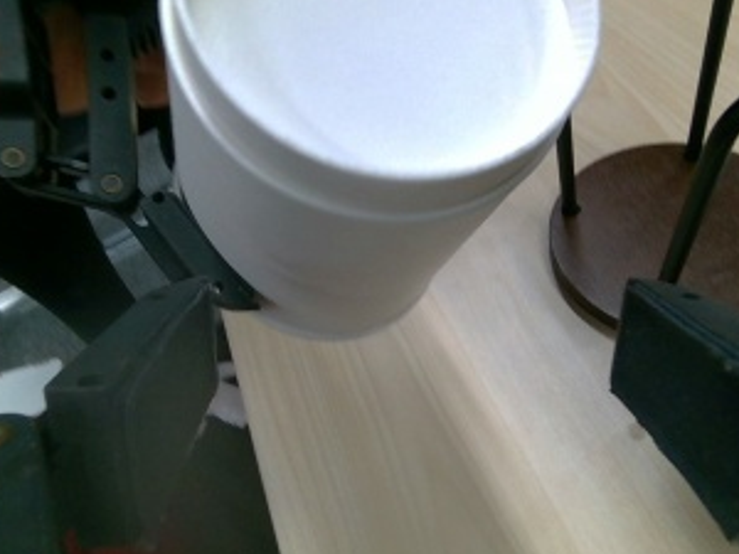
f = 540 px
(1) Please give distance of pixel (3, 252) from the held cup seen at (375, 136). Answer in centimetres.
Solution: 40.5 cm
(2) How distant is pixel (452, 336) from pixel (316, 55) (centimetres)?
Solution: 19.4 cm
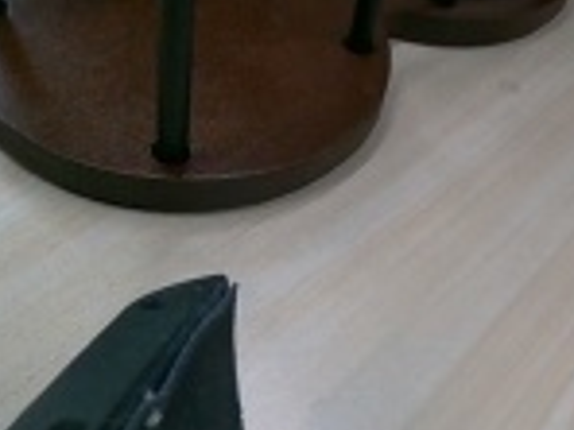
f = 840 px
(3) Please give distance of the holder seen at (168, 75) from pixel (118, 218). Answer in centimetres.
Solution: 3.9 cm
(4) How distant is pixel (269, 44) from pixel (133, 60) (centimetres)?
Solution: 3.4 cm
